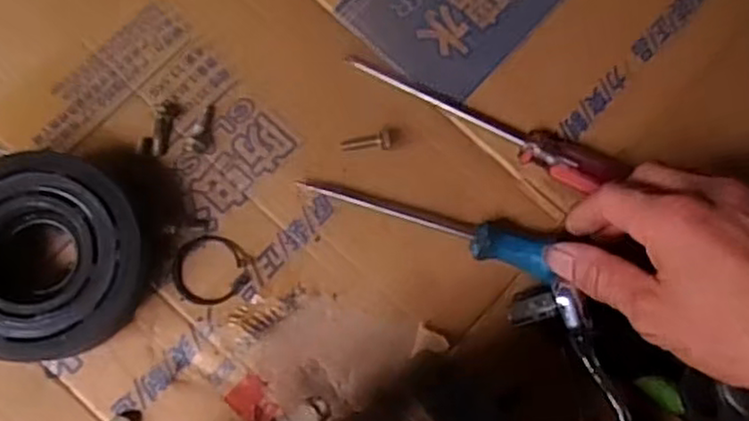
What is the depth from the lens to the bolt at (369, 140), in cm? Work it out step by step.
Opposite edges: (340, 142), (392, 141)
True size parallel to the image plane ~ 3.0 cm
Apparent size = sqrt((392 - 340)**2 + (142 - 141)**2) = 52 px
Focal length ~ 710 px
Depth = focal length * true size / apparent size = 710 * 3.0 / 52 = 41.0 cm
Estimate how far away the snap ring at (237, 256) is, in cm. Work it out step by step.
Opposite edges: (171, 274), (250, 275)
True size parallel to the image plane ~ 4.3 cm
Apparent size = sqrt((250 - 171)**2 + (275 - 274)**2) = 79 px
Depth = focal length * true size / apparent size = 710 * 4.3 / 79 = 38.6 cm
